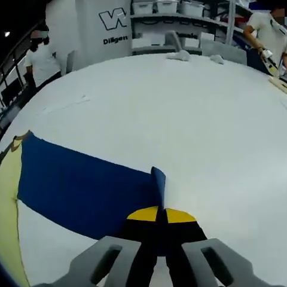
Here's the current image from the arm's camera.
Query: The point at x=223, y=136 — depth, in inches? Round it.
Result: 7 in.
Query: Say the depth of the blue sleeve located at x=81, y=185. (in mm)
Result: 142 mm.
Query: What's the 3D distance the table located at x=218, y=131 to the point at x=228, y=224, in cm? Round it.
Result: 15 cm.
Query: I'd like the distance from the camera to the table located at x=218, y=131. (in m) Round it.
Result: 0.19 m.
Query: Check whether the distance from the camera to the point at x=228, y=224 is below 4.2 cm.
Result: No.
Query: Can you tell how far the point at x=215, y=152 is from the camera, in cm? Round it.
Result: 16 cm.
